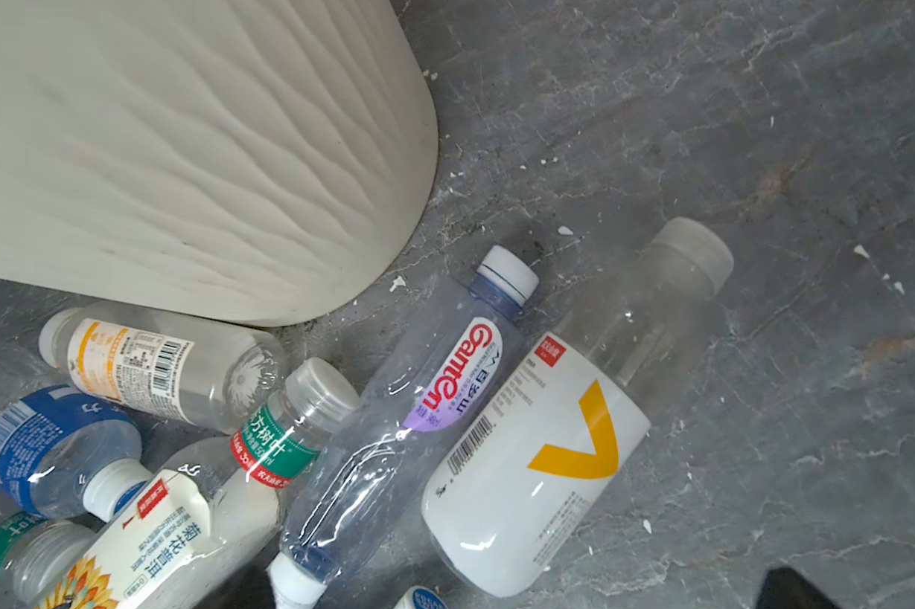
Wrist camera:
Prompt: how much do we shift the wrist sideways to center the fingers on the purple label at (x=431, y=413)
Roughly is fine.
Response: Left by 4 cm.

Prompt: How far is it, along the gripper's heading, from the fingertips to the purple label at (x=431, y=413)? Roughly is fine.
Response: 14 cm.

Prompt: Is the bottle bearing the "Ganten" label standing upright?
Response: No, it is lying down.

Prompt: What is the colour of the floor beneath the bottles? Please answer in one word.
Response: Grey

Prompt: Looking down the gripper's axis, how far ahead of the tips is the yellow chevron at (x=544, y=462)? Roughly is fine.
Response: 10 cm.

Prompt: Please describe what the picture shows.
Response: Several plastic bottles with various labels lie on a veined surface beside a large, pale object with a rippled texture.

